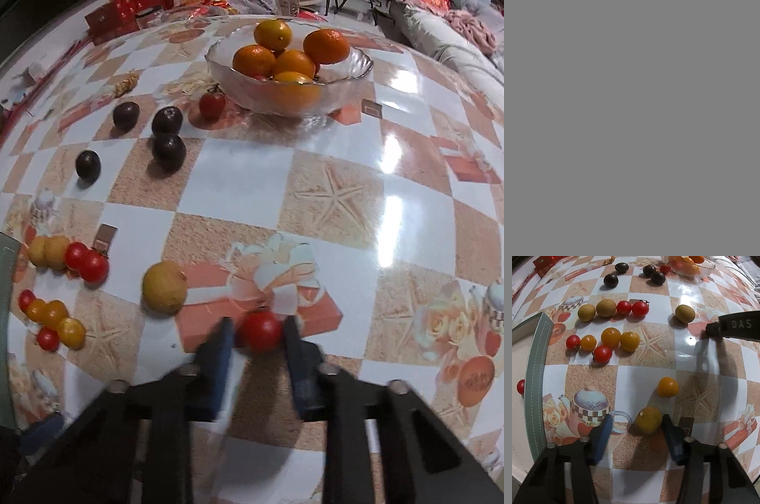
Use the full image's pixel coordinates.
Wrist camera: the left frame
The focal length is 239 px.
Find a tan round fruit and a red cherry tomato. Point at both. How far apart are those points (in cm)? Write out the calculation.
Tan round fruit: at (164, 287), depth ≈ 11.5 cm
Red cherry tomato: at (261, 330), depth ≈ 11.1 cm
Gap across the image ≈ 5.3 cm
Depth gap = 11.5 − 11.1 = 0.4 cm
Straight-line distance = √(gap across the image² + depth gap²) = √(5.3² + 0.4²) = 5.3 cm
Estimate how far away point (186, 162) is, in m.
0.157
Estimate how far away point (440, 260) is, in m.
0.131
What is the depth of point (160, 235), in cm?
14.5
